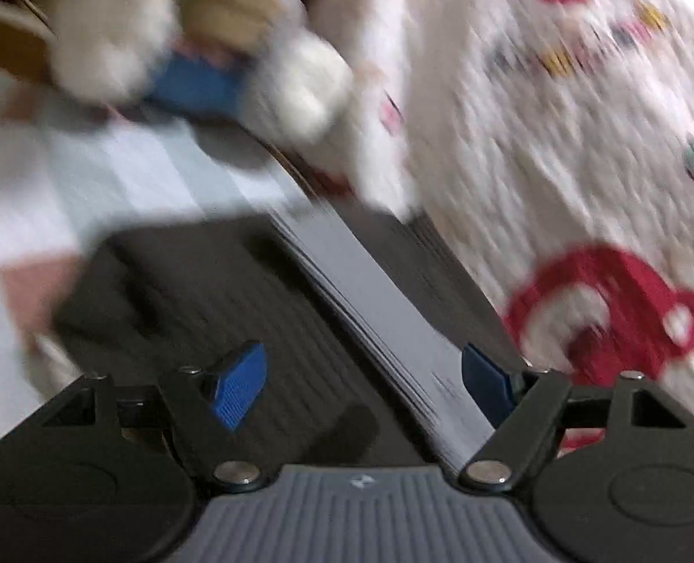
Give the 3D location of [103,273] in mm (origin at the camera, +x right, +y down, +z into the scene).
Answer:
(-98, -2, 154)

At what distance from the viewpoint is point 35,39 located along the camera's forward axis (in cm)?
21.1

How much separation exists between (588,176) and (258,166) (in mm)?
365

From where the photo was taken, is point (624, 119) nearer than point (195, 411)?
No

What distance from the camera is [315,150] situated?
48.8cm

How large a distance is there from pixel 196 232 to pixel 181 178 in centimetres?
22.0

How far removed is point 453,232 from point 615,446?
42.3cm

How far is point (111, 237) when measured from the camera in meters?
0.158

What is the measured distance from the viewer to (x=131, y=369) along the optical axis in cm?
14.6

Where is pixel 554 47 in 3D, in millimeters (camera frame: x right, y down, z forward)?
(227, -253, 381)

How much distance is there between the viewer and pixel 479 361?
12.7 centimetres

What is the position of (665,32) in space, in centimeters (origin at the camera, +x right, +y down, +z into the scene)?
(36.9, -28.2, 33.3)

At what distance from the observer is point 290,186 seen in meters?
0.494

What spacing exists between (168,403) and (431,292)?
0.908ft

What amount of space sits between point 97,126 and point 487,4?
0.441 metres

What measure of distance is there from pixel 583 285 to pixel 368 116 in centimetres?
29.8

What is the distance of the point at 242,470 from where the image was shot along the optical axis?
6.4cm

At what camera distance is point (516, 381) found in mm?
101

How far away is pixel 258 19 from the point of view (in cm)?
32.6

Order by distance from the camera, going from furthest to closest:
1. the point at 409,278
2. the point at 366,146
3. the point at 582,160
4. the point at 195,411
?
the point at 366,146, the point at 582,160, the point at 409,278, the point at 195,411

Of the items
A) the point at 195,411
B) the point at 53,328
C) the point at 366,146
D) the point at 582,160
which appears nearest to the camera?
the point at 195,411

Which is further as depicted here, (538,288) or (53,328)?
(538,288)
